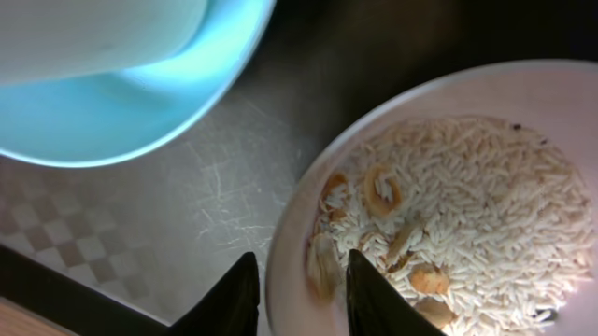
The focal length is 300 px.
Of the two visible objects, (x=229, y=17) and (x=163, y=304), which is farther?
(x=163, y=304)

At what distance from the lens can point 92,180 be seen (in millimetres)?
136

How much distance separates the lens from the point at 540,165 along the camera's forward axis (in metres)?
0.105

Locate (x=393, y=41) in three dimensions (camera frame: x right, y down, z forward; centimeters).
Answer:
(3.5, -4.5, 10.9)

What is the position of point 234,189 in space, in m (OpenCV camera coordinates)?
(-0.026, 0.010, 0.131)

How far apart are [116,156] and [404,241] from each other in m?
0.098

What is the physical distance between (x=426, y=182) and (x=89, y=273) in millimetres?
163

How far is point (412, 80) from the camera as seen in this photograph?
112mm

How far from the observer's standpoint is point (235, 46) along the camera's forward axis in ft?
0.373

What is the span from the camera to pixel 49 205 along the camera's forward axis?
0.142 metres

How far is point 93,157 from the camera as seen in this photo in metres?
0.085

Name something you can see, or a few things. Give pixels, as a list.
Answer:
- cream-white bowl (561, 84)
- small cream cup (93, 27)

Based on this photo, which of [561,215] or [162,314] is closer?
[561,215]

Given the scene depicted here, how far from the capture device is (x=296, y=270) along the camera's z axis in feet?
0.349

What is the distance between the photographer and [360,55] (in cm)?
11.2

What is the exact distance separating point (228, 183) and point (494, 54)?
113 millimetres

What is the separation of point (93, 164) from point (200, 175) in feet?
0.160
